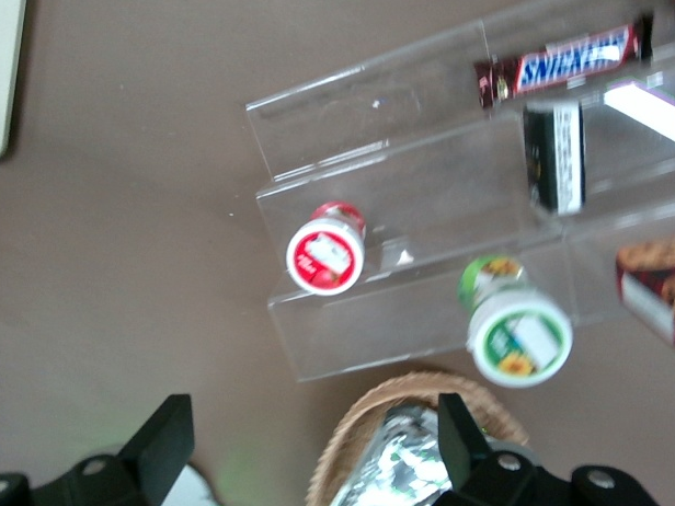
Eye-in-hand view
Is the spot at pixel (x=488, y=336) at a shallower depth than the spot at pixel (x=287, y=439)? Yes.
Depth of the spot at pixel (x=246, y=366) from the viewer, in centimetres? 54.3 cm.
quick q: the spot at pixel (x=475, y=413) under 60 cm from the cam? Yes.
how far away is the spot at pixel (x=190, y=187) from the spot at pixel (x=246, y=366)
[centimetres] 23.4 cm.
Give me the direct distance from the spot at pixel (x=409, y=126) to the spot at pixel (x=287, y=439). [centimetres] 43.3 cm.
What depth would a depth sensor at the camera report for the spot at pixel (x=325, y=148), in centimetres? 44.3 cm.
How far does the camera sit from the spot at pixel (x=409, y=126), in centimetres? 42.6 cm.
